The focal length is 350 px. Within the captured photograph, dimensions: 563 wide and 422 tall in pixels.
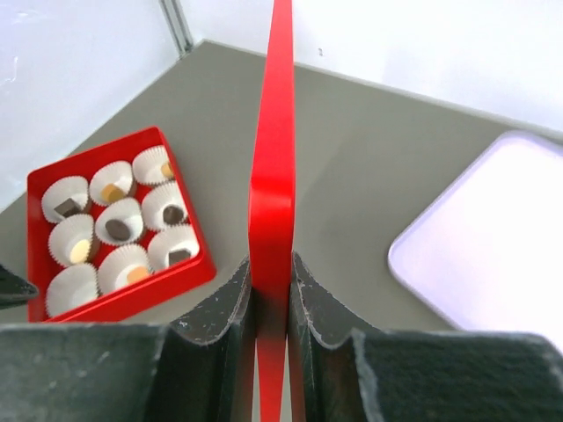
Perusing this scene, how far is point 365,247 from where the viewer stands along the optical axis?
1.434 feet

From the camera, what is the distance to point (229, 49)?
72.7 cm

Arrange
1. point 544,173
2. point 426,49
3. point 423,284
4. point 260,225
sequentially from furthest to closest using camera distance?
point 426,49 → point 544,173 → point 423,284 → point 260,225

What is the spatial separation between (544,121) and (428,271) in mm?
315

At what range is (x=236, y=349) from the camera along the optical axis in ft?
0.201

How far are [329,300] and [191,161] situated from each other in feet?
1.634

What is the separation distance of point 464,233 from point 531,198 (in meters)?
0.110

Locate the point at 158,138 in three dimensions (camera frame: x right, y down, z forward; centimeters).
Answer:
(-19.0, -11.7, 53.4)

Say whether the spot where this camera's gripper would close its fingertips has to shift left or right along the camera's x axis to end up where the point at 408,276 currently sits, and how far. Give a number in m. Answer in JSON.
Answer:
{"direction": "right", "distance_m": 0.154}

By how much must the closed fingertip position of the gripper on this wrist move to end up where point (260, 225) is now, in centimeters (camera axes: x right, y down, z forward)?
(-0.2, -1.7, -5.8)

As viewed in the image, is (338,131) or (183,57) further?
(183,57)

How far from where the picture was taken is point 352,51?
0.590 meters

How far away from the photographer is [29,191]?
47.7 cm

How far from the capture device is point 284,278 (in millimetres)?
105

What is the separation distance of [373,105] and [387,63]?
0.231 ft

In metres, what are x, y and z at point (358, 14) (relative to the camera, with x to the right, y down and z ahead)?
(0.121, -0.313, 0.535)

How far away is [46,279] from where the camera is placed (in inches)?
16.62

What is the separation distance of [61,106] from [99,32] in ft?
0.507

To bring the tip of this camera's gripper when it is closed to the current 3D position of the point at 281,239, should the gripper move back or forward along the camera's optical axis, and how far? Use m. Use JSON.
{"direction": "back", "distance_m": 0.055}

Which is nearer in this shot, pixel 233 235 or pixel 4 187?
pixel 233 235

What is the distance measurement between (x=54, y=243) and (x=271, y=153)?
46.2 centimetres

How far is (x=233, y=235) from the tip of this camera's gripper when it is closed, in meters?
0.326

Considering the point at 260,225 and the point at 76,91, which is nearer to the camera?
the point at 260,225

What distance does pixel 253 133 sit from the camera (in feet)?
1.888

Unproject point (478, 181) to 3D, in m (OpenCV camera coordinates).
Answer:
(0.271, -0.045, 0.472)

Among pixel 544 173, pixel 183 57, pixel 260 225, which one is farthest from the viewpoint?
pixel 183 57

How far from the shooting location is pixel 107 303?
371mm
